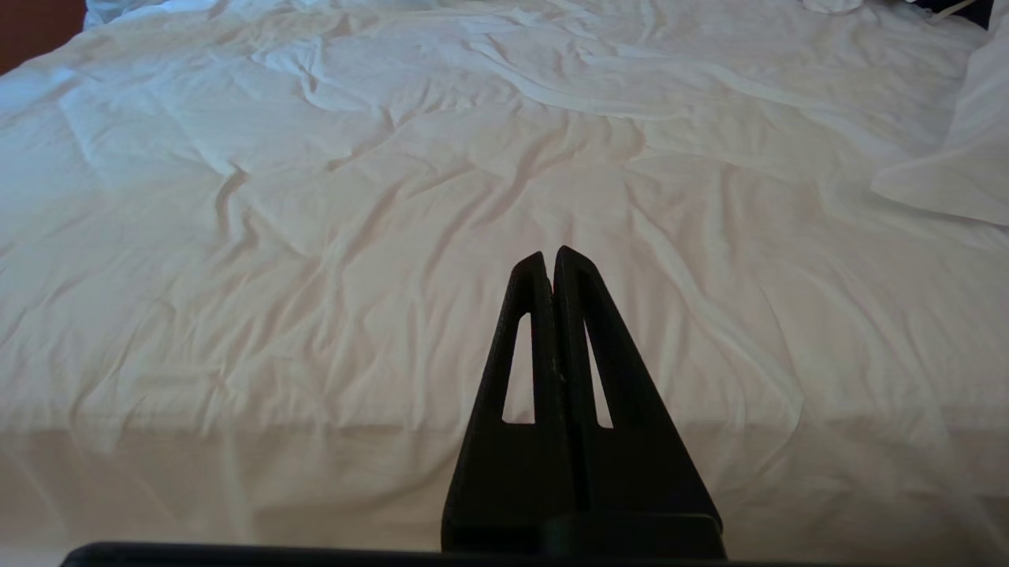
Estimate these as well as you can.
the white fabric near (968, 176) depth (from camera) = 43 cm
